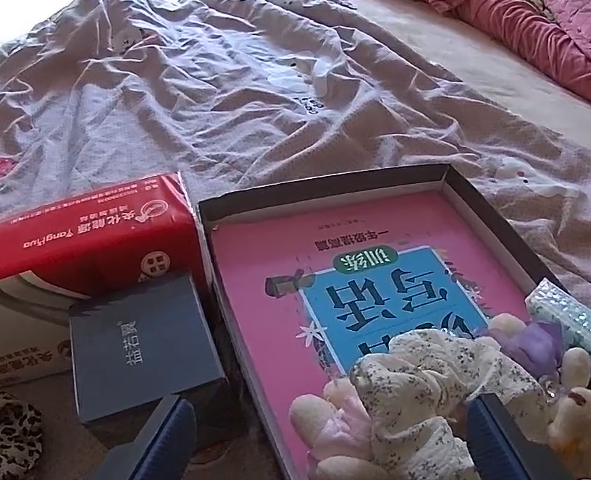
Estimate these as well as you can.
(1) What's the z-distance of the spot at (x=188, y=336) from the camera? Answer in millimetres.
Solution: 205 mm
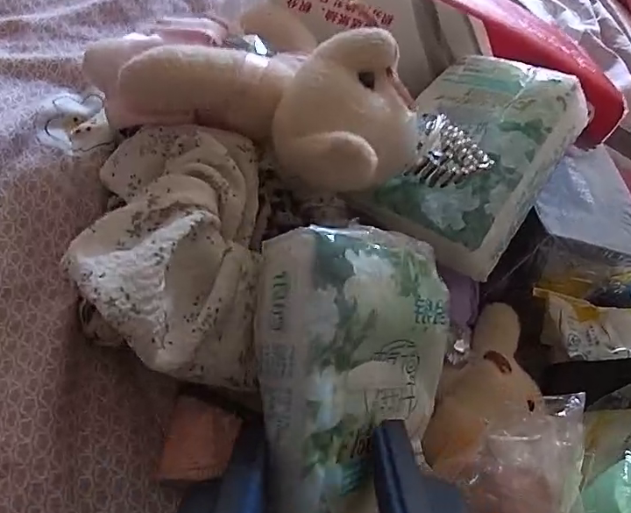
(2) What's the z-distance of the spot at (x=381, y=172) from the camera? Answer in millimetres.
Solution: 126 mm
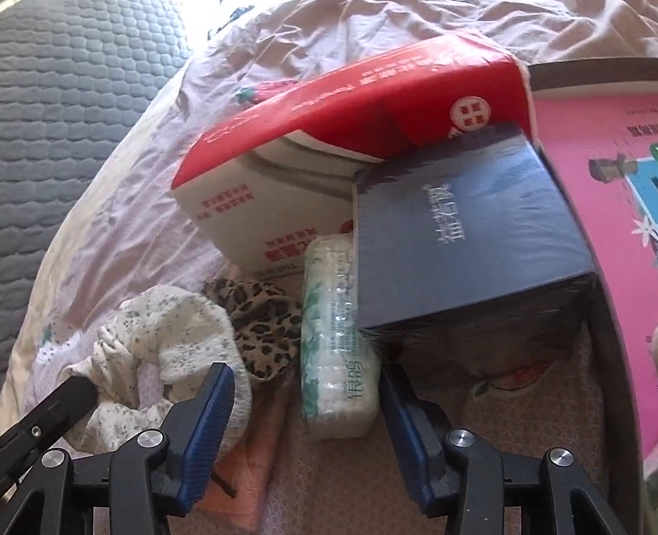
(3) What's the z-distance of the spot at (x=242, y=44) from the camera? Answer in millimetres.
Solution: 496 mm
